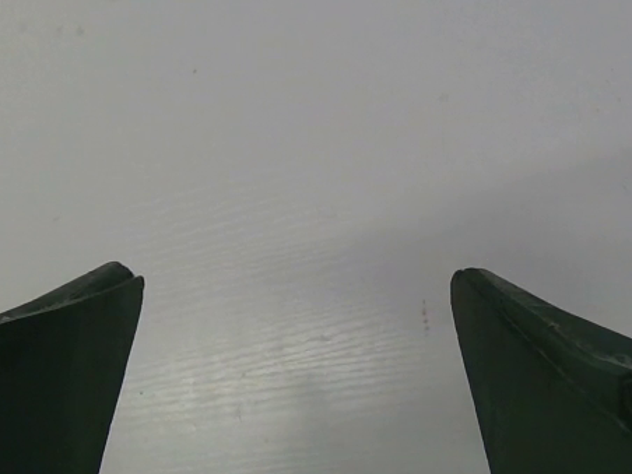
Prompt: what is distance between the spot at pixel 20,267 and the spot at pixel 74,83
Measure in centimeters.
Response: 11.9 centimeters.

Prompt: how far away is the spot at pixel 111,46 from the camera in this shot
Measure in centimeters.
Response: 33.7 centimeters.

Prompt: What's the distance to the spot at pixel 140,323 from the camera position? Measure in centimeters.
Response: 27.1 centimeters.

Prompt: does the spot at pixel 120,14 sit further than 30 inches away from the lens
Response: No.

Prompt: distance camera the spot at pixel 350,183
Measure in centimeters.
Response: 27.6 centimeters.

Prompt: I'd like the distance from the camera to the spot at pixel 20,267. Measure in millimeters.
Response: 294 millimeters.

